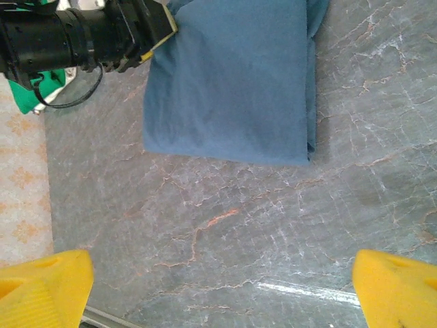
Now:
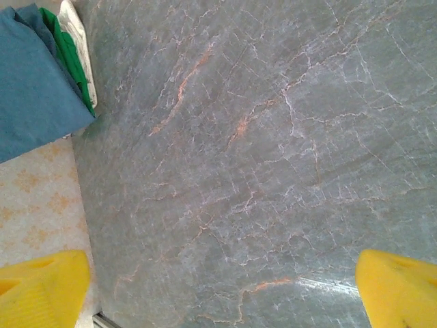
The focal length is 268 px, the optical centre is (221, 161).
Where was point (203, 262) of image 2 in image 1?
[164, 211]
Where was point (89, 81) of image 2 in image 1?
hidden
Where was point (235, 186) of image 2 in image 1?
hidden
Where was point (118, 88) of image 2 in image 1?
hidden
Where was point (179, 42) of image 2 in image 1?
hidden
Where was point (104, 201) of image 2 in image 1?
[71, 171]
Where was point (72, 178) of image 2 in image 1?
[39, 155]
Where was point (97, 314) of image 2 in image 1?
hidden
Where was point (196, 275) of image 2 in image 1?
[156, 225]
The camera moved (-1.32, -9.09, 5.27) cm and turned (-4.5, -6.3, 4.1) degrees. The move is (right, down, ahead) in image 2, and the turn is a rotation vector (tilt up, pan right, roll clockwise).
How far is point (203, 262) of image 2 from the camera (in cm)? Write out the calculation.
Same point in image 1: (164, 211)
Lens distortion: small
With the camera's turn undone = (164, 211) rotated by (4.5, 6.3, -4.1) degrees = (198, 192)
Parallax in y = 192 − 262 = -70 px
Pixels from centre = 192 − 161 = 31 px
Depth = (focal length × move down − pixels from centre × move ahead) ÷ parallax = (268 × (-9.09) − 31 × 5.27) ÷ (-70) = (-2436.12 − 163.37) ÷ (-70) = -2599.49 ÷ (-70) = 37.1 cm
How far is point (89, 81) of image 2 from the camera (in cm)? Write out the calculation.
Same point in image 1: hidden, so can't triangulate
Depth ≈ 52.6 cm
